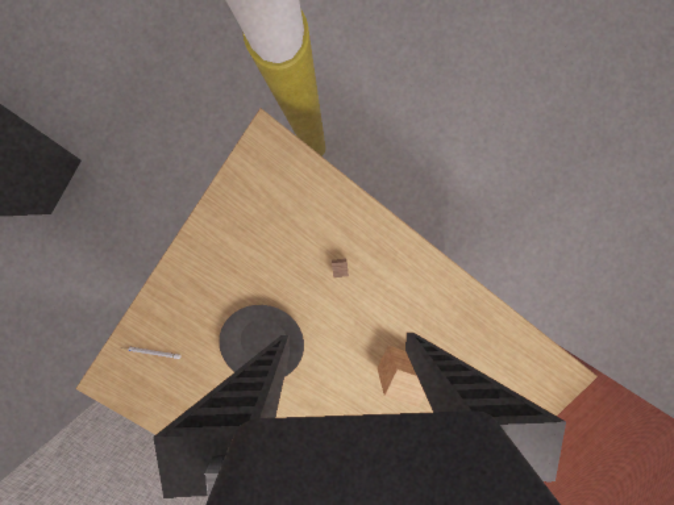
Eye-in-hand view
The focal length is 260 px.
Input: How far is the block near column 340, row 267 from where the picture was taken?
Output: 41.4 cm
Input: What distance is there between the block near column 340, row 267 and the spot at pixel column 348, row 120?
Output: 90.1 cm
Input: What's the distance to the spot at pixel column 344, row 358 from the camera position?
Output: 47.0 cm
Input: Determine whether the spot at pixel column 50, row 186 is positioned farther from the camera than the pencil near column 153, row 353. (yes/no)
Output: Yes
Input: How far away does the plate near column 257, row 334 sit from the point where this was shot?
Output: 45.5 cm
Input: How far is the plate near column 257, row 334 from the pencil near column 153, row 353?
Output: 18.3 cm
